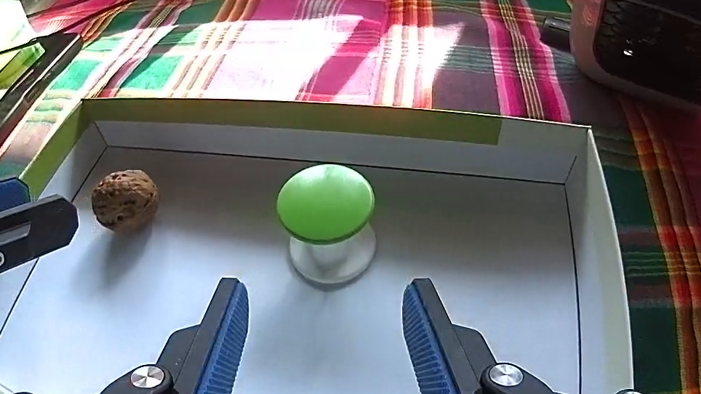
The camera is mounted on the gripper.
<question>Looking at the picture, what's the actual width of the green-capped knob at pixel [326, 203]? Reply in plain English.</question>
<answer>About 3 cm, judging by the image.</answer>
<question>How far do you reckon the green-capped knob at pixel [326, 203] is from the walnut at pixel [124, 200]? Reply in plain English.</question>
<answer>Straight line: 9 cm.</answer>
